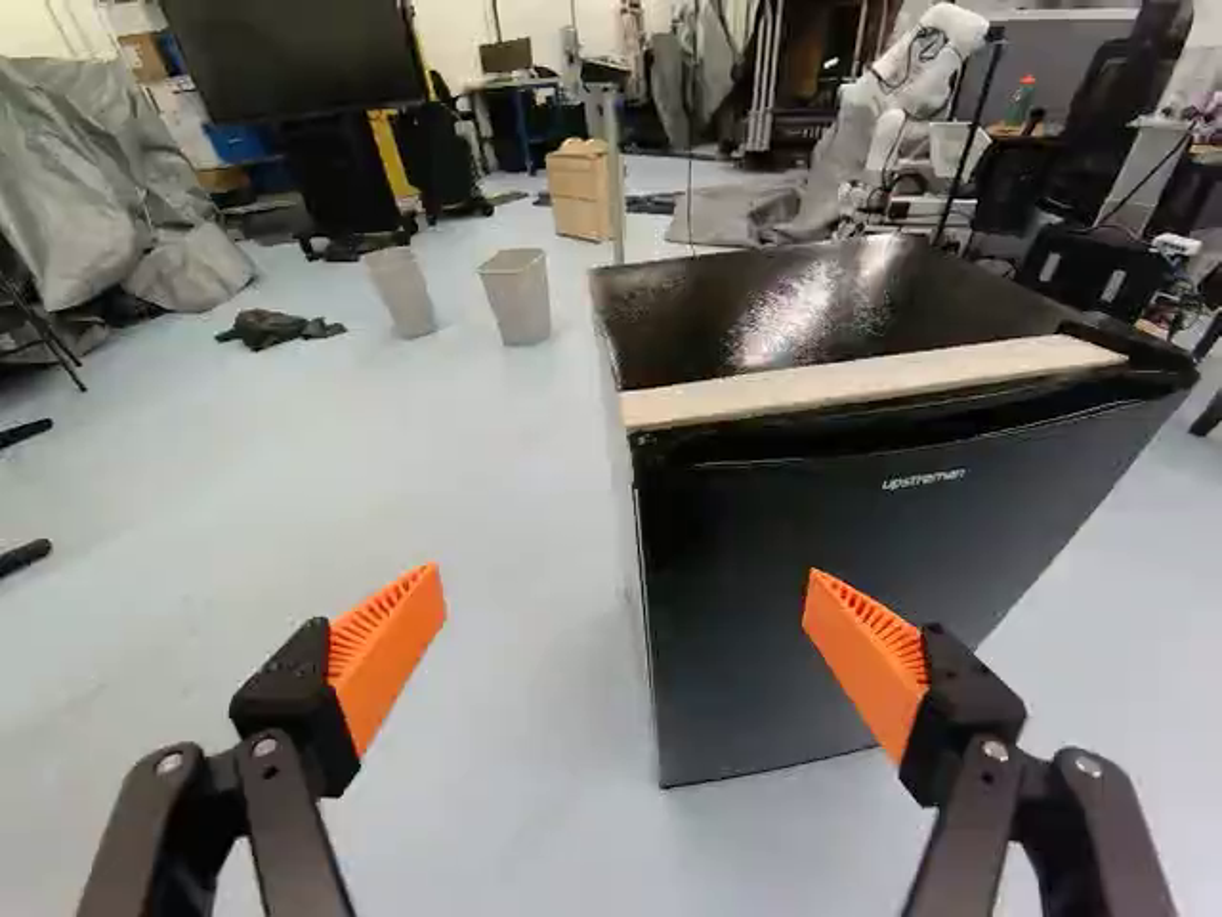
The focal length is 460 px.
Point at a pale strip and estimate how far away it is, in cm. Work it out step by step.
Location: (877, 381)
Endpoints: (621, 412), (1108, 349)
Span in the image = sqrt((1108 - 621)^2 + (412 - 349)^2) = 491 px
Actual span ≈ 42.3 cm
Depth = focal length * actual span / span in the image = 460 * 42.3 / 491 = 39.6 cm
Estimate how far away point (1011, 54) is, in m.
2.29
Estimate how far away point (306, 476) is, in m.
1.61
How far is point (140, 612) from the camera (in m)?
1.21
